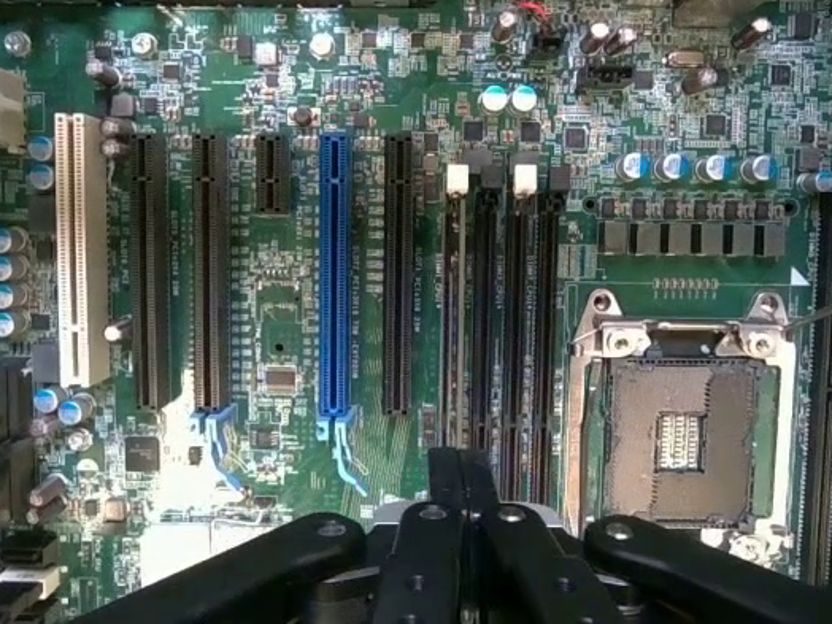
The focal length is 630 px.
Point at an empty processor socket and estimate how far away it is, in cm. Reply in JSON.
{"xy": [685, 435], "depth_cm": 20.9}
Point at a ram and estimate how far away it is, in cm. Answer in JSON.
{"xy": [454, 348], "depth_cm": 20.8}
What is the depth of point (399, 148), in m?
0.199
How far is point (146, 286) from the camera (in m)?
0.201
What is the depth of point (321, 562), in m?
0.093
